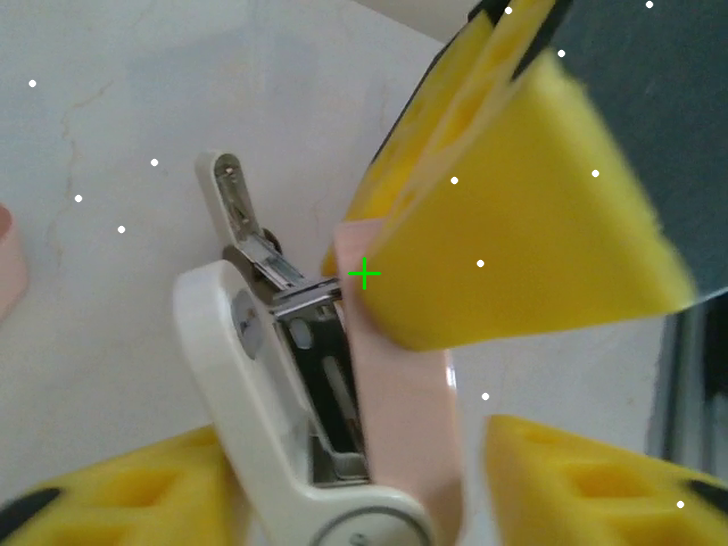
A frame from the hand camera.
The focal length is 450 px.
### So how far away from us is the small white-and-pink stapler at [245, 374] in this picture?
6.4 centimeters

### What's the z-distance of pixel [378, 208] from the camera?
8.7 centimeters

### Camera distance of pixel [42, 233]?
26.7 centimeters

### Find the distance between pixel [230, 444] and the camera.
6.6 centimeters

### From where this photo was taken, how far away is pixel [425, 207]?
5.6 centimeters

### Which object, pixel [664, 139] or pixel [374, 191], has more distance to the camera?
Pixel [374, 191]

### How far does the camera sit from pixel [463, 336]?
6.4 centimeters

